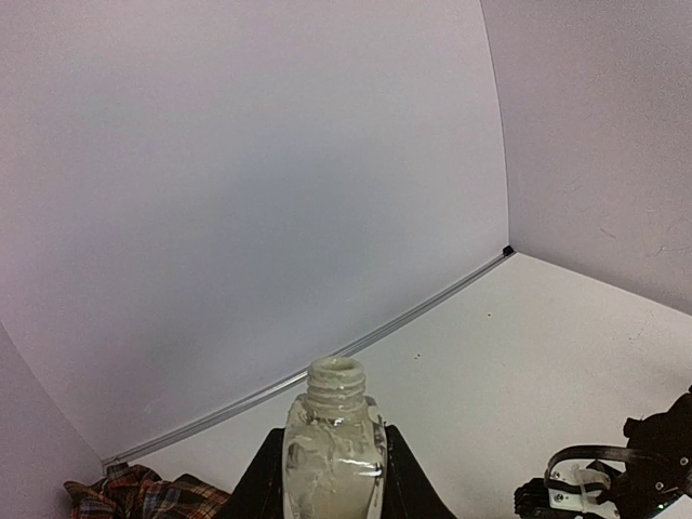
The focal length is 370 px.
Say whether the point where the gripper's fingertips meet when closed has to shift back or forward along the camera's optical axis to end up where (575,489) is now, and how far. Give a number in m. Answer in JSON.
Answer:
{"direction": "forward", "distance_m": 0.122}

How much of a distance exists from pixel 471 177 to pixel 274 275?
20.64 inches

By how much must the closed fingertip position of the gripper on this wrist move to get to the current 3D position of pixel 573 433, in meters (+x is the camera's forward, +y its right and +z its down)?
(0.328, 0.349, 0.214)

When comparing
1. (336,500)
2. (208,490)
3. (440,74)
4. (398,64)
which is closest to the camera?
(336,500)

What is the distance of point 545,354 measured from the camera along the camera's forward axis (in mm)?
585

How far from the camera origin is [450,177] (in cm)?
80.1

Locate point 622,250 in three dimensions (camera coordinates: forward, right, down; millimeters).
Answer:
(669, 653, -6)

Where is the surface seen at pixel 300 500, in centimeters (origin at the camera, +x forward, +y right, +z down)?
(6.1, -0.7, 4.9)

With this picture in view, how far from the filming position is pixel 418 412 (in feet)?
1.82

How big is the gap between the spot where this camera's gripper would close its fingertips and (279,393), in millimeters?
636

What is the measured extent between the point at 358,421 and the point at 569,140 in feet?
2.84

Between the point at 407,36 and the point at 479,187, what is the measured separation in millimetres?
406

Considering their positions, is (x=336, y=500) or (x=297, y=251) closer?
(x=336, y=500)

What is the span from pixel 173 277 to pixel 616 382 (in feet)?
2.51

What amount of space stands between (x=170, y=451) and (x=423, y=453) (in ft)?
1.47

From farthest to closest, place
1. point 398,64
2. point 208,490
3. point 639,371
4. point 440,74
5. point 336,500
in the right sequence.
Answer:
point 440,74, point 398,64, point 639,371, point 208,490, point 336,500

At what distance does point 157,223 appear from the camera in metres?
0.53

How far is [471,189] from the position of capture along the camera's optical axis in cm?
84.8

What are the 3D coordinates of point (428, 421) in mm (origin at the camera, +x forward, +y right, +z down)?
(531, 146, 267)

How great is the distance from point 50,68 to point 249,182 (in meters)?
0.38

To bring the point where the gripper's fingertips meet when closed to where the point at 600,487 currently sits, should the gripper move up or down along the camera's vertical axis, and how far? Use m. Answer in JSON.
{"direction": "down", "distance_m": 0.147}

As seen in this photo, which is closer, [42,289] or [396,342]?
[42,289]

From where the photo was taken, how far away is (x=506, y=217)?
37.21 inches

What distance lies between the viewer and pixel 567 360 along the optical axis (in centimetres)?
55.1

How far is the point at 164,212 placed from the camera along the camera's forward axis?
534 millimetres

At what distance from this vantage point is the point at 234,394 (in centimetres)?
67.6

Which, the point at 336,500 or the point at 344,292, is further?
the point at 344,292
